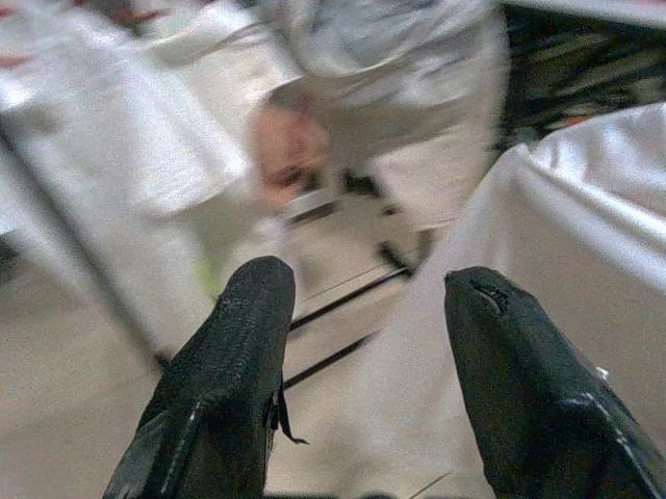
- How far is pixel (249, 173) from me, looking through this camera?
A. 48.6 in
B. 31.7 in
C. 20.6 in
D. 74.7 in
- C.
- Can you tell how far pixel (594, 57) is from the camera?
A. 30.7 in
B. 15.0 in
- A.
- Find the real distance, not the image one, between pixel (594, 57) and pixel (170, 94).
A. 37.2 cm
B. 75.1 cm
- B.
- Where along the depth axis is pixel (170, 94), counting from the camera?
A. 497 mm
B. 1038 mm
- A.
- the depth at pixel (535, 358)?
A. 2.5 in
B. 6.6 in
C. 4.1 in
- A.
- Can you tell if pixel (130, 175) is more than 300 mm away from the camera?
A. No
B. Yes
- B.
